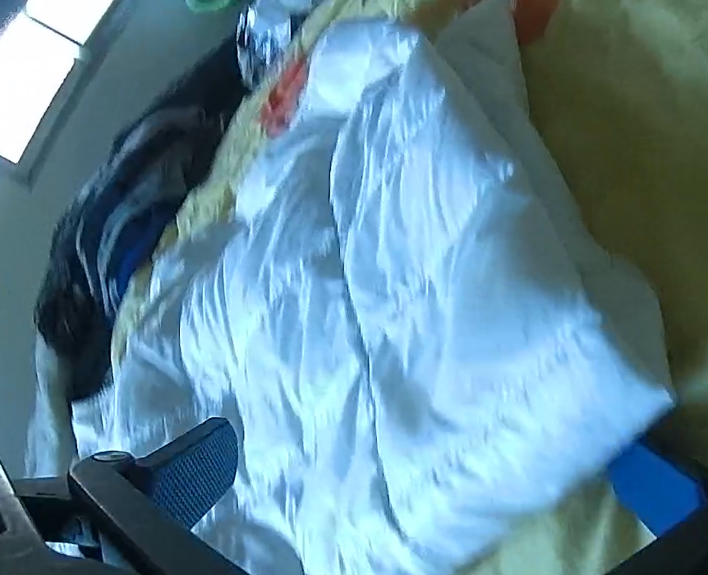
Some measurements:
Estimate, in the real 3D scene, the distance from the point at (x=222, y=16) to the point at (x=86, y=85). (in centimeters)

61.9 centimeters

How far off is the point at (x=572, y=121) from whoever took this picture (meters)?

0.203 meters

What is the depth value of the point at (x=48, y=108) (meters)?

1.961 meters

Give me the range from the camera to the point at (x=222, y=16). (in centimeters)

225.6 centimeters

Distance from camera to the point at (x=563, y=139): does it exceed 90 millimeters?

Yes

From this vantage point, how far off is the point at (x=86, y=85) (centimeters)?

201.4 centimeters

